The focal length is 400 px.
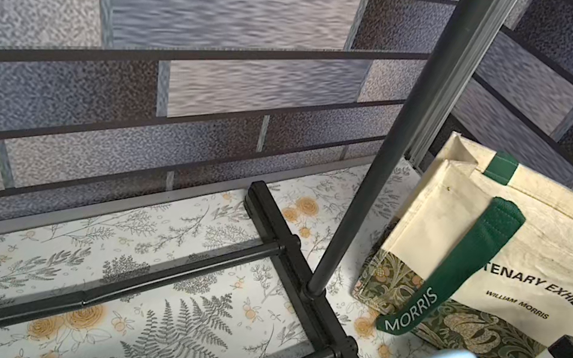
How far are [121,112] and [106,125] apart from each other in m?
0.026

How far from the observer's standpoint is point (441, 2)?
0.690 m

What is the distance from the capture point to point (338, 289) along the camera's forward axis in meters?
0.585

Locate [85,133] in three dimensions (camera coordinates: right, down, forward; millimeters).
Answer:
(-255, -53, 520)

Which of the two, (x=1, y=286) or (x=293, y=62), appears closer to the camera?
(x=1, y=286)

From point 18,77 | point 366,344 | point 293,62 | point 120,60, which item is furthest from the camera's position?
point 293,62

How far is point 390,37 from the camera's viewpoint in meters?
0.685

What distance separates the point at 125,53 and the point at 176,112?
107 millimetres

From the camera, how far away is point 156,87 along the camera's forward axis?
0.529 m

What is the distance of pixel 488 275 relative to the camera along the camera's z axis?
47.1 centimetres

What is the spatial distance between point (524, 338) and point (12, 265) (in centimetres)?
63.5

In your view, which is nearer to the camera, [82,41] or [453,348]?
[82,41]

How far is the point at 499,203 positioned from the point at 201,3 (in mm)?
399

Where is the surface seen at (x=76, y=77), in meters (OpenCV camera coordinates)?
(-0.239, -0.107, 0.471)

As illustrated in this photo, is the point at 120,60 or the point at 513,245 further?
the point at 120,60

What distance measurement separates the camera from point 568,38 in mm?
656

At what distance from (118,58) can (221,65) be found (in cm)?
13.3

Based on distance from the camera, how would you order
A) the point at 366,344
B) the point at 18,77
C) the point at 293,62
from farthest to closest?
the point at 293,62
the point at 366,344
the point at 18,77

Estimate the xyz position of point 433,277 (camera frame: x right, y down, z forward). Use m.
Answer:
(0.188, 0.118, 0.509)

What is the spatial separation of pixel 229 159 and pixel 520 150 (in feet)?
1.728

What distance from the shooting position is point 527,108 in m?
0.723

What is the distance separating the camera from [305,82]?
65.8 centimetres

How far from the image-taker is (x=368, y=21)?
639 millimetres
